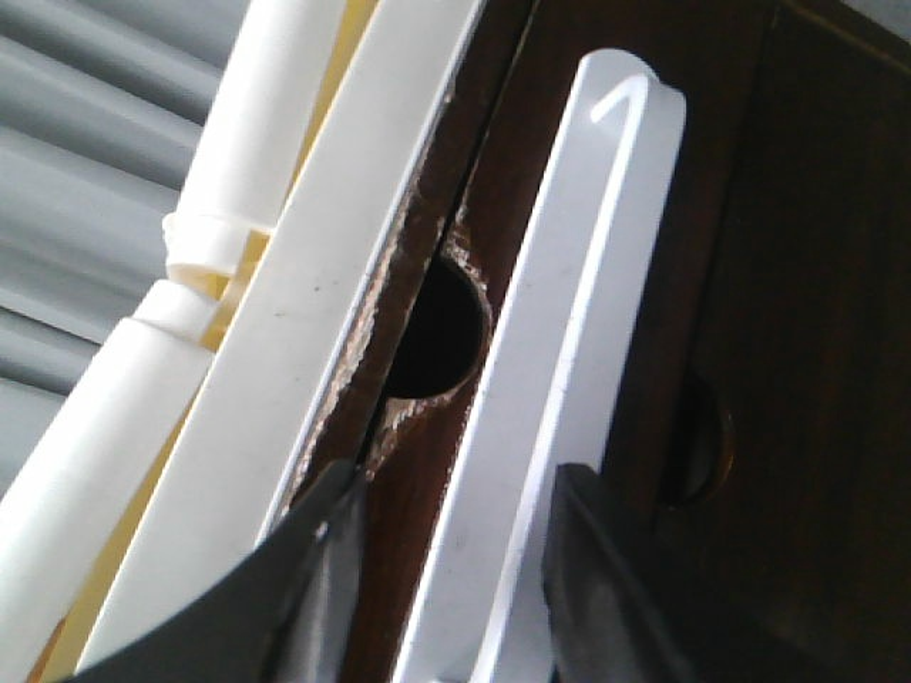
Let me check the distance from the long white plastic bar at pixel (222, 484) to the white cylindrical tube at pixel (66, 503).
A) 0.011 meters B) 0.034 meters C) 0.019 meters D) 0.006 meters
B)
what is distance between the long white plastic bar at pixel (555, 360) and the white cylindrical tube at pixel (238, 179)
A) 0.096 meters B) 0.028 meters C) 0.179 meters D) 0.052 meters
A)
